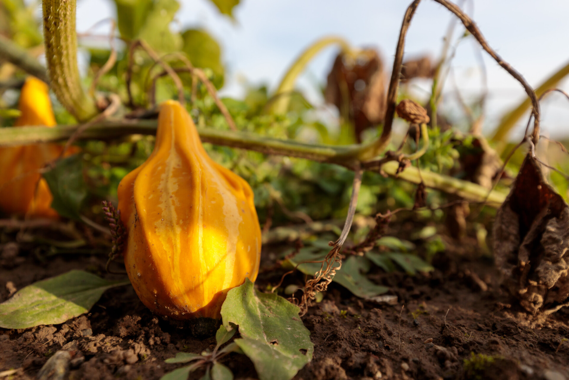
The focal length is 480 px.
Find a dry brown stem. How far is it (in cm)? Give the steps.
Pixel: (333, 254)
Edges: (302, 315), (362, 170)
Size in pixels = √((362 − 302)² + (315 − 170)²) = 157 px
Actual size ≈ 8.1 cm
Depth = focal length × actual size ÷ size in pixels = 480 × 8.1 ÷ 157 = 24.8 cm
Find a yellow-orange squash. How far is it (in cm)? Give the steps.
Pixel: (186, 224)
Edges: (171, 101), (199, 316)
Size in pixels = √((199 − 171)² + (316 − 101)²) = 217 px
Actual size ≈ 10.8 cm
Depth = focal length × actual size ÷ size in pixels = 480 × 10.8 ÷ 217 = 23.9 cm
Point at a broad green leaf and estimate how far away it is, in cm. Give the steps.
Pixel: (343, 274)
Edges: (294, 256), (388, 289)
Size in pixels = √((388 − 294)² + (289 − 256)²) = 100 px
Actual size ≈ 6.0 cm
Depth = focal length × actual size ÷ size in pixels = 480 × 6.0 ÷ 100 = 28.8 cm
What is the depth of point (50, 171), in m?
0.33
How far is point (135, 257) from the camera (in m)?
0.23
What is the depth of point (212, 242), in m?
0.23
